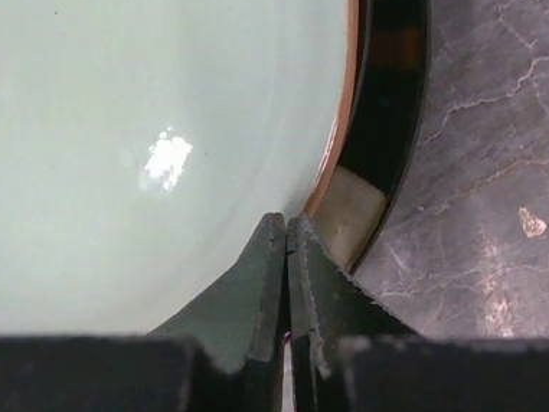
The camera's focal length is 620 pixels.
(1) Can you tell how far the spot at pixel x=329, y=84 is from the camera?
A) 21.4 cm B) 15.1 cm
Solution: B)
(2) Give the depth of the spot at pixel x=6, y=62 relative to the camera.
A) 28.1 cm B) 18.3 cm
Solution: B)
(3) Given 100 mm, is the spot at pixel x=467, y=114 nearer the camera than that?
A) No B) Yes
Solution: A)
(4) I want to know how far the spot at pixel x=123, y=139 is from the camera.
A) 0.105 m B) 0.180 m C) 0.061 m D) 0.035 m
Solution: B)
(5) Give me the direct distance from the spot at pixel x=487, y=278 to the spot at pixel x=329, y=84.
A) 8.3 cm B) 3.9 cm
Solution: A)
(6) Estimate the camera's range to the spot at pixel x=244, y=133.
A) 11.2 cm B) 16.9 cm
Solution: B)
